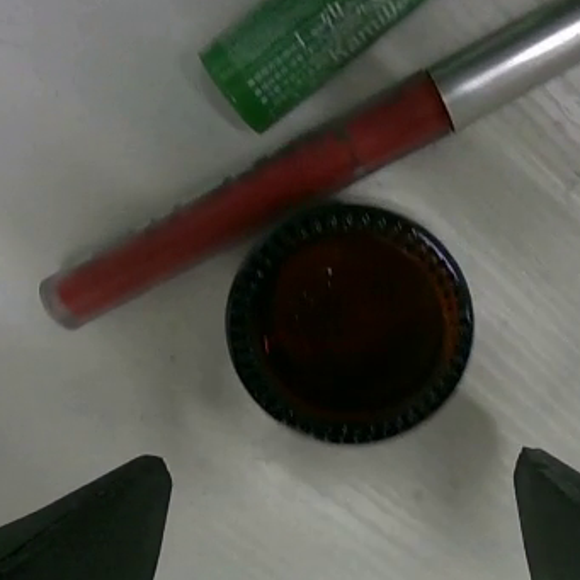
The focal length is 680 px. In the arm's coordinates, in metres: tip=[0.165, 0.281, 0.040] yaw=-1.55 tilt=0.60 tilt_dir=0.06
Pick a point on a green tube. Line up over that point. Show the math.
Green tube: pixel (324, 17)
Spot straight below the gripper: (344, 442)
Offset right in the image: about -0.001 m
Offset up in the image: about 0.091 m
Image right, in the arm's axes = (cos(yaw), sin(yaw)) = (cos(-1.55), sin(-1.55)) = (0.021, -1.000)
Image up, in the arm's axes = (-sin(yaw), cos(yaw)) = (1.000, 0.021)
Move = offset right * image right + offset up * image up = -0.001 * (0.021, -1.000) + 0.091 * (1.000, 0.021) = (0.091, 0.003) m
New position = tip + move = (0.165, 0.281) + (0.091, 0.003) = (0.256, 0.284) m
Length of the move = sqrt(0.091^2 + 0.003^2) = 0.091 m
Lined up before moving (within 0.02 m)? 0.091 >= 0.02, so no
